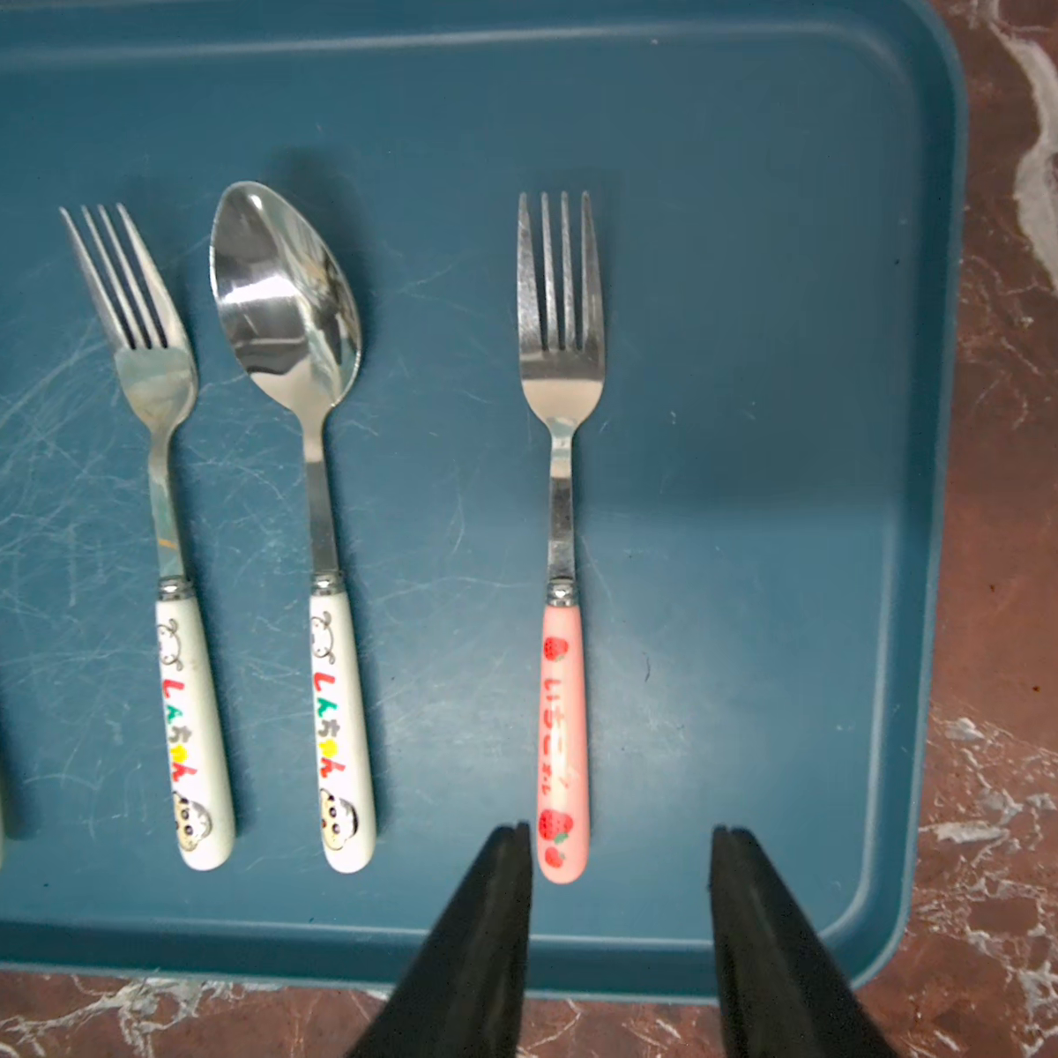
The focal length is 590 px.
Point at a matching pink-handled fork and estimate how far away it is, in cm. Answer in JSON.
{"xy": [562, 328], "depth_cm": 16.6}
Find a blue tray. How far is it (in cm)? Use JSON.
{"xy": [756, 130], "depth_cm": 15.7}
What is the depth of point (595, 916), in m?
0.194
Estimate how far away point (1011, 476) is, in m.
0.171
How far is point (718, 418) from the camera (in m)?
0.167
